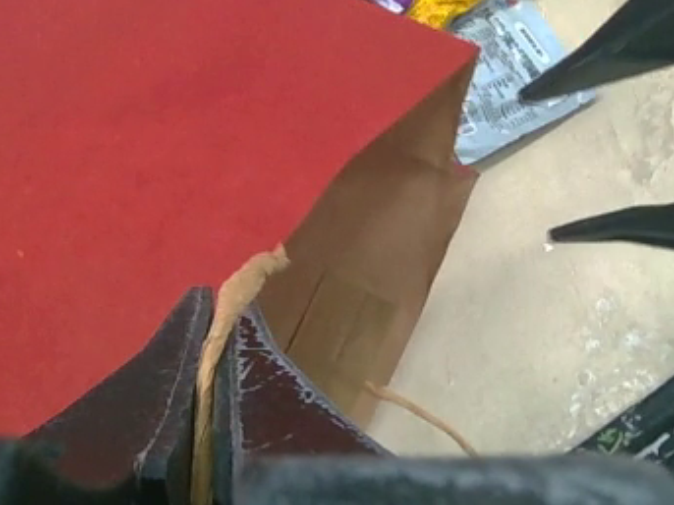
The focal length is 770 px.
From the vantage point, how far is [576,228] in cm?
31.3

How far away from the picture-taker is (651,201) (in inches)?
18.81

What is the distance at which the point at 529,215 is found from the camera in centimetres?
46.2

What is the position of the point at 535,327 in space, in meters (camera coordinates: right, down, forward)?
(0.111, 0.041, 0.451)

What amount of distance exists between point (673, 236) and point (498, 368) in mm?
176

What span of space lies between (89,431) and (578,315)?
16.18 inches

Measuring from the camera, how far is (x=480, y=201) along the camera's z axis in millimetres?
458

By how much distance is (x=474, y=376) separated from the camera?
17.29 inches

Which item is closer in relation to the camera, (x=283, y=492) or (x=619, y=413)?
(x=283, y=492)

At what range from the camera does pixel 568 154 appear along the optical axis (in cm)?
47.4

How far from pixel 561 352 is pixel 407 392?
92 millimetres

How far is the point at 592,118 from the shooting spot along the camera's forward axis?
482 millimetres

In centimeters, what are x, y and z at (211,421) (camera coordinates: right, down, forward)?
(-1.5, 1.9, 9.0)

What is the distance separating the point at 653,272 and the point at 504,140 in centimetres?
11.6

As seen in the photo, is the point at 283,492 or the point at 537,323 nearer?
the point at 283,492

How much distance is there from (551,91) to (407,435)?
0.659 feet

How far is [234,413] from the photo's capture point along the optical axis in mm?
86

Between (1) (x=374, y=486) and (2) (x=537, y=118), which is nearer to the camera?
(1) (x=374, y=486)

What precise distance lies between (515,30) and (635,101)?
87mm

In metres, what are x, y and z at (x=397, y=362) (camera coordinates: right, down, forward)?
(0.032, 0.059, 0.432)

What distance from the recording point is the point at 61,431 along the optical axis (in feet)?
0.263
